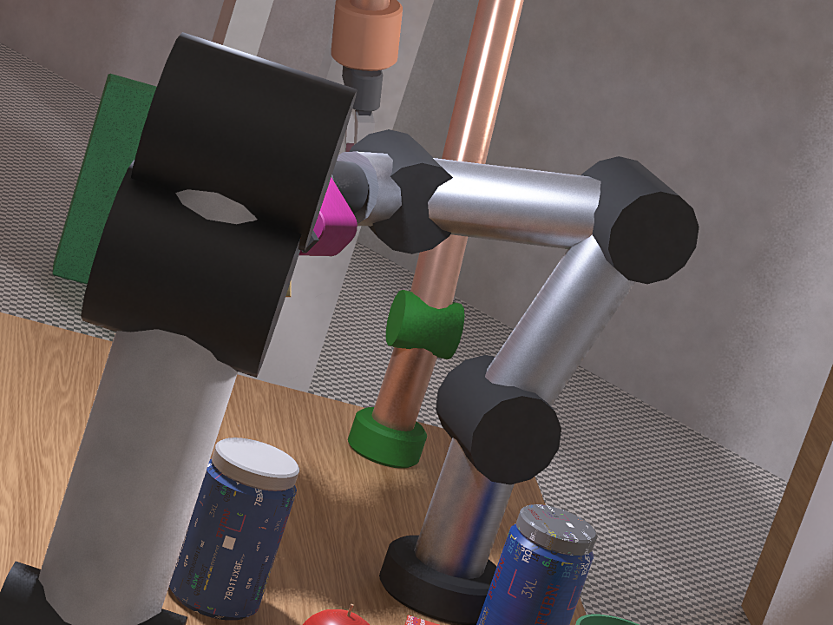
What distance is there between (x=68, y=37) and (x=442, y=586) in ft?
13.969

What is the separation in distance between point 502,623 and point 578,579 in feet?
0.243

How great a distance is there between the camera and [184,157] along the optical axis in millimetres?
1712

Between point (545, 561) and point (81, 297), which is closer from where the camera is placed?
point (545, 561)

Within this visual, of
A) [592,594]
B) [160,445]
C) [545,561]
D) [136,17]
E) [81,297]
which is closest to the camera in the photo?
[160,445]

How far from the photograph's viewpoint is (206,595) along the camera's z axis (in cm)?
225.8

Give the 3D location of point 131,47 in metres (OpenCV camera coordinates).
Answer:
(-0.651, -0.606, 6.359)

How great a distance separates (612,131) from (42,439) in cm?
314.8

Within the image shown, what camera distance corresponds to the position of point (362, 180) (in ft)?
7.716

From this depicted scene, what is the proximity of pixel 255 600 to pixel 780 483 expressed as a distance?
10.268 ft

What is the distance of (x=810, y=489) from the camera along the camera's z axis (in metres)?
4.424

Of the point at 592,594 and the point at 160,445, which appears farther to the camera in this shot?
the point at 592,594

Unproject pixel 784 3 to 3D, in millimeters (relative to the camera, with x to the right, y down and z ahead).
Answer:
(700, -588, 5287)

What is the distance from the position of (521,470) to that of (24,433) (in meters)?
0.465

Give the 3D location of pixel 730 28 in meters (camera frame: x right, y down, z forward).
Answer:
(0.605, -0.548, 5.365)

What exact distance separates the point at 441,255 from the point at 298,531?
349 mm

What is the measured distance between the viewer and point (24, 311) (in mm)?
4878

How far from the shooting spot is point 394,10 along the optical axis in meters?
3.033

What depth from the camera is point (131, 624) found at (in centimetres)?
176.3

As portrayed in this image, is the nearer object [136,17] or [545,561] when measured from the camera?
[545,561]

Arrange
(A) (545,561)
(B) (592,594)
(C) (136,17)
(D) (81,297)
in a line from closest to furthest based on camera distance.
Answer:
1. (A) (545,561)
2. (B) (592,594)
3. (D) (81,297)
4. (C) (136,17)

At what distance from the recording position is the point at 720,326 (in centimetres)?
540.2

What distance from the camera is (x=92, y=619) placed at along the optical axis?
5.748 feet
